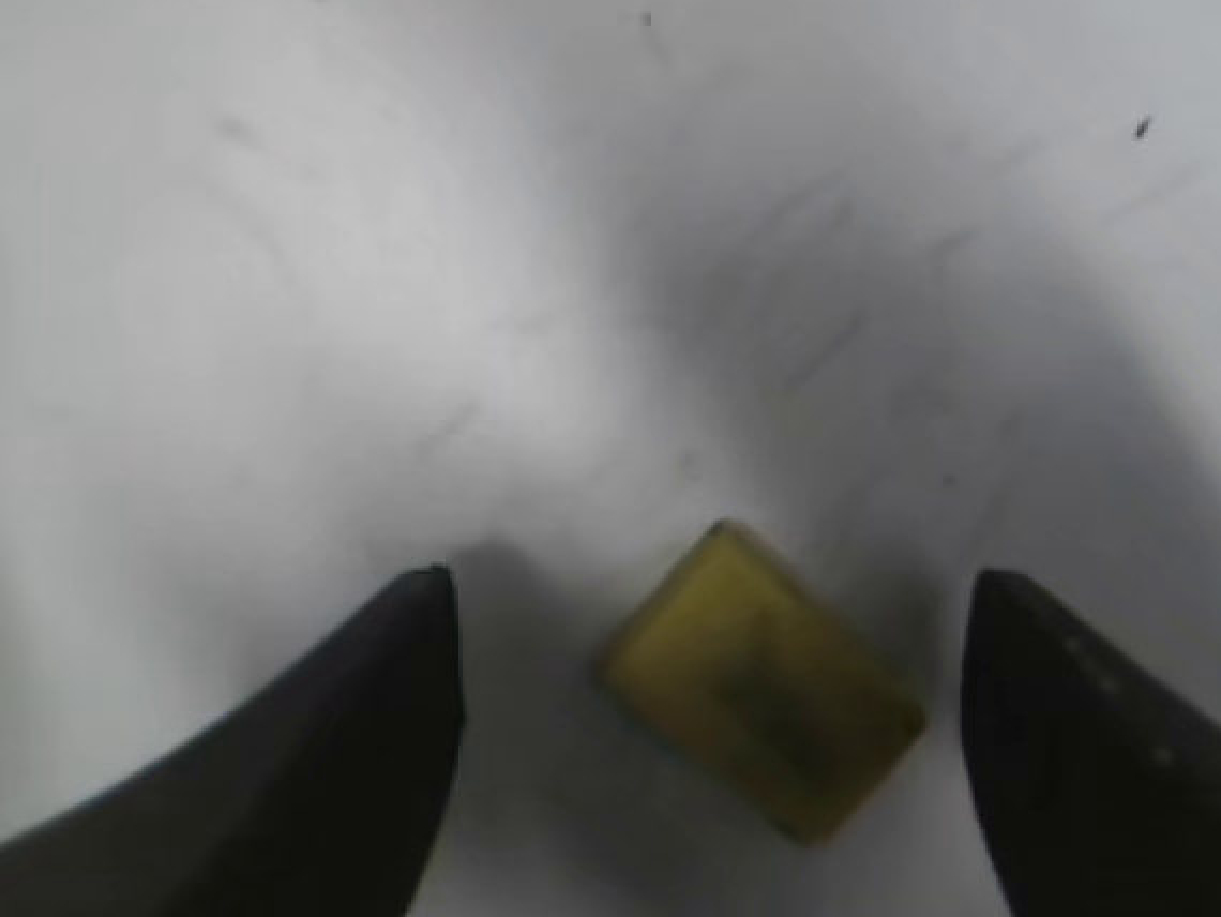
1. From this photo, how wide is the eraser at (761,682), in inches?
Something like 0.9 inches.
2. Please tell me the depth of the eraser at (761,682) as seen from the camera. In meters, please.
Maybe 0.119 meters.
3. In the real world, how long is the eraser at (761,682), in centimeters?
3.4 centimeters.
